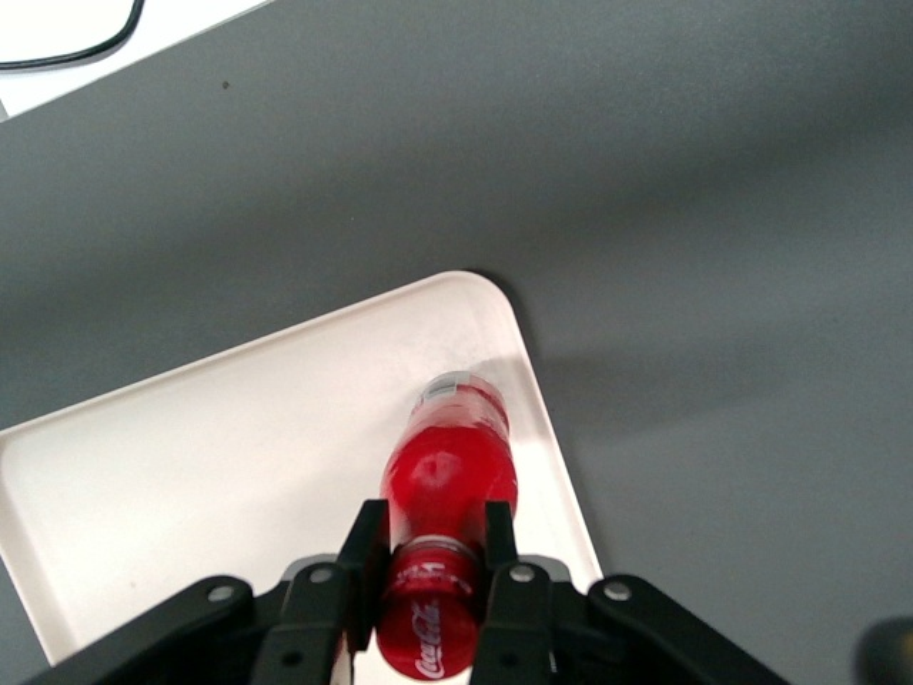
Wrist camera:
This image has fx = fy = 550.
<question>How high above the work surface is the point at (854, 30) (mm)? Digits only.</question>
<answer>0</answer>
